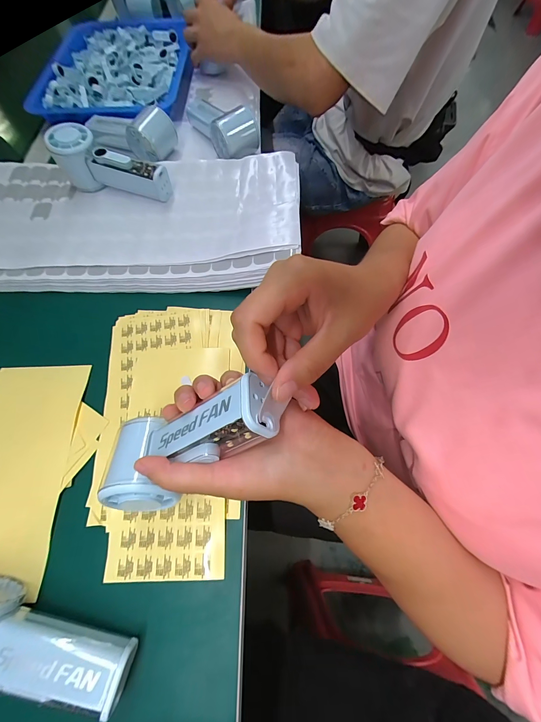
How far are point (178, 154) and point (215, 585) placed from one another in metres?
0.599

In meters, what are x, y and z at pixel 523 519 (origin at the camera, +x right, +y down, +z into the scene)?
(0.142, 0.089, 0.158)

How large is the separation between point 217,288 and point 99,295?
0.157 m

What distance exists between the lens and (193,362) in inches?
12.37

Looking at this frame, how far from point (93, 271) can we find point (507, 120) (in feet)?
1.372

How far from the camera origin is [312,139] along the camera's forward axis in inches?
27.06

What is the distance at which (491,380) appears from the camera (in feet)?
0.610

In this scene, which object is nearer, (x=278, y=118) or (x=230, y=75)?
(x=230, y=75)

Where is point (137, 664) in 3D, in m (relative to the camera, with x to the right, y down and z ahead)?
(-0.105, 0.240, 0.223)

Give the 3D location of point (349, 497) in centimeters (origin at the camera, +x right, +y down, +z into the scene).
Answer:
(4.8, 8.2, 17.0)

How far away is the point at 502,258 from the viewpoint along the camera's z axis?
173mm

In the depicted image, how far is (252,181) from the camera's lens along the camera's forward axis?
0.395 meters

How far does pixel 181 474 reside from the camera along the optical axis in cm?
17.5

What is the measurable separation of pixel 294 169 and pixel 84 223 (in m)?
0.302

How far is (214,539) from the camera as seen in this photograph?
9.96 inches

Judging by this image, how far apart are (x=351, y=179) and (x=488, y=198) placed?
584 millimetres

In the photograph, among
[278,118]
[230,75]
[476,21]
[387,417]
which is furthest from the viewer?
[278,118]

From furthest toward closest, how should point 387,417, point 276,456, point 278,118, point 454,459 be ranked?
point 278,118 > point 387,417 > point 454,459 > point 276,456

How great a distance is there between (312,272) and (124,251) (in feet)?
1.027

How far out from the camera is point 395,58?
34.9 centimetres

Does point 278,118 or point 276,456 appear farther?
point 278,118

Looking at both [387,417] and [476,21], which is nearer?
[387,417]

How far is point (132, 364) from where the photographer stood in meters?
0.318
